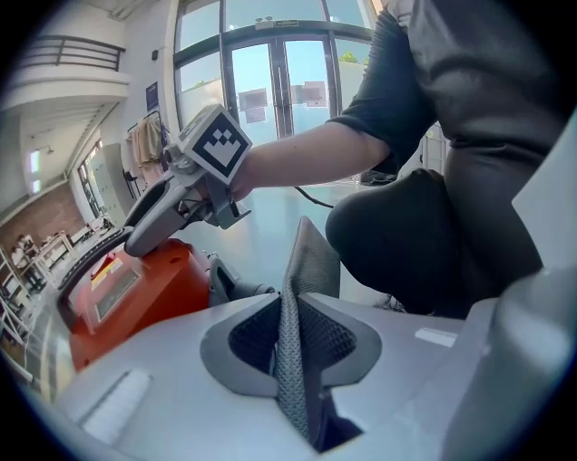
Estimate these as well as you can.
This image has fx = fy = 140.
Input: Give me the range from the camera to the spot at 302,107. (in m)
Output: 1.50 m
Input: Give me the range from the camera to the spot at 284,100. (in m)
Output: 1.44 m
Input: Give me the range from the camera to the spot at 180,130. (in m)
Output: 1.55 m
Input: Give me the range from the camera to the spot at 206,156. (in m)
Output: 0.11 m
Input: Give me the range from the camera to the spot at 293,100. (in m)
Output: 1.45 m
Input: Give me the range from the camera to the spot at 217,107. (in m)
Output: 0.10 m
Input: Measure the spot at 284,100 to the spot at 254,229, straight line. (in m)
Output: 1.85 m
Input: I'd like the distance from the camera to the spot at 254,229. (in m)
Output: 1.01 m
